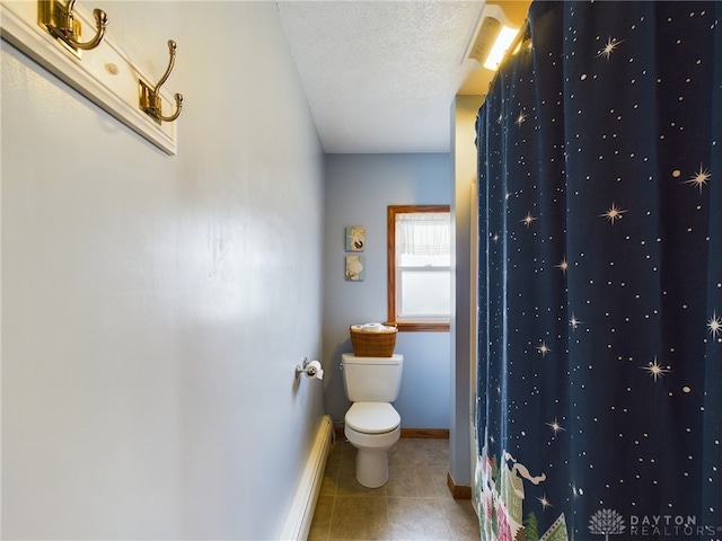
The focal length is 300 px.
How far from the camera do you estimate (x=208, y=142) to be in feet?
2.31

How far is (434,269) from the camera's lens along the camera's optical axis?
8.61ft

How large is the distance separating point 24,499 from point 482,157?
1493 millimetres

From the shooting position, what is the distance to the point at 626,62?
0.58 m

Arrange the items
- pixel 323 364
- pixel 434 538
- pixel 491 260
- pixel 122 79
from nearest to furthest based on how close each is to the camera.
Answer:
pixel 122 79 < pixel 491 260 < pixel 434 538 < pixel 323 364

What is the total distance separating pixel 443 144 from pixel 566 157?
193cm

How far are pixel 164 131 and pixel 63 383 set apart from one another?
16.8 inches

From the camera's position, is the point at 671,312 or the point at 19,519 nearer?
the point at 19,519

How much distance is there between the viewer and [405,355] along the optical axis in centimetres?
252

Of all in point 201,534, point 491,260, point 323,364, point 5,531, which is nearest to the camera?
point 5,531

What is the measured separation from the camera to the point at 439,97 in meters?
1.83

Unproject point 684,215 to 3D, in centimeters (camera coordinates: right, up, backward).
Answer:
(57, 10, -53)

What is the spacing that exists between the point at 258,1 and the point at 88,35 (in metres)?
0.90

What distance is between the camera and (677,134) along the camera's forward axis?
533 millimetres

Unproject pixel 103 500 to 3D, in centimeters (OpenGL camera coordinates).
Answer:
(-37, -33, -42)

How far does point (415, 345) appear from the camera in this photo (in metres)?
2.53

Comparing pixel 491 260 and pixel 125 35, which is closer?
pixel 125 35

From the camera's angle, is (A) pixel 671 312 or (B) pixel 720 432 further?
(A) pixel 671 312

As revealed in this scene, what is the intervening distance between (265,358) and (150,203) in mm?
702

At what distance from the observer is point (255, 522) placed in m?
0.94

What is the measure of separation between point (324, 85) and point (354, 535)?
2.48 meters

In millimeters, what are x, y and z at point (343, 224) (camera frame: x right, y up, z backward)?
(-153, 399, -2584)

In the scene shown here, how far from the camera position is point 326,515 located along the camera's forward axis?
1.66m
